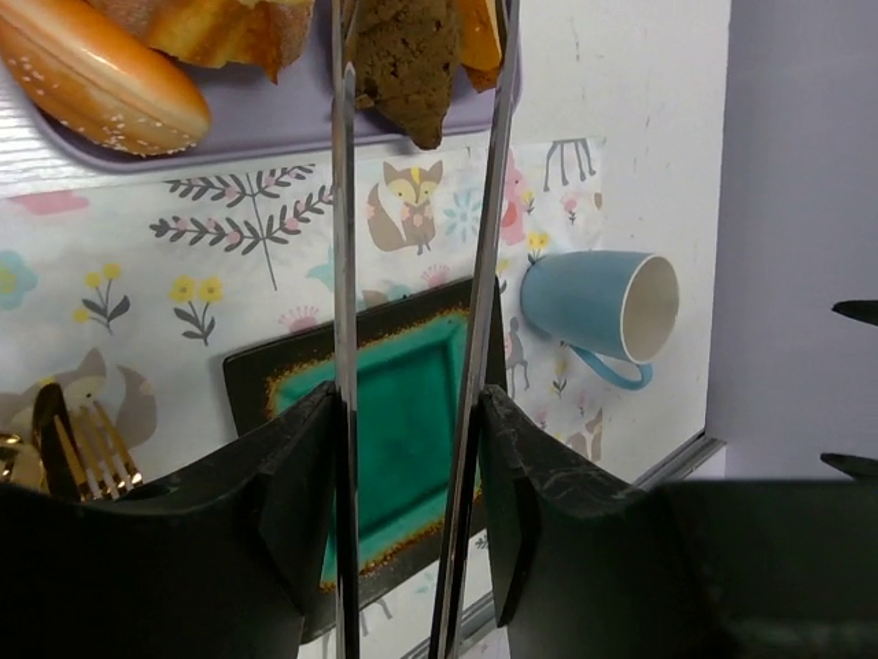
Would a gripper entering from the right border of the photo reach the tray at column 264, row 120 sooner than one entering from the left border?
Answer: no
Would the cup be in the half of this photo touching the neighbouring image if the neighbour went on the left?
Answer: no
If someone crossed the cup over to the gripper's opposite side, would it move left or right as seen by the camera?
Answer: left
